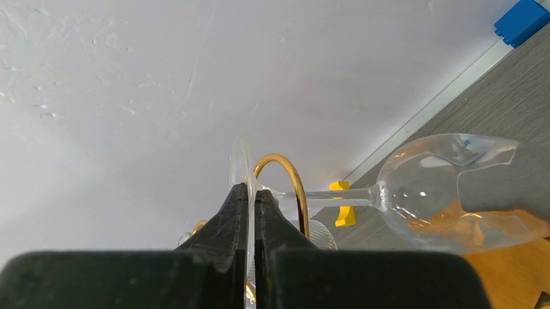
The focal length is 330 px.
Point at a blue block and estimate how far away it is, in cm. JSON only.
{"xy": [528, 16], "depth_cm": 35.7}
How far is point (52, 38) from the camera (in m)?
0.29
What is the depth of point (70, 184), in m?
0.47
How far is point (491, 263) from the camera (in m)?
0.36
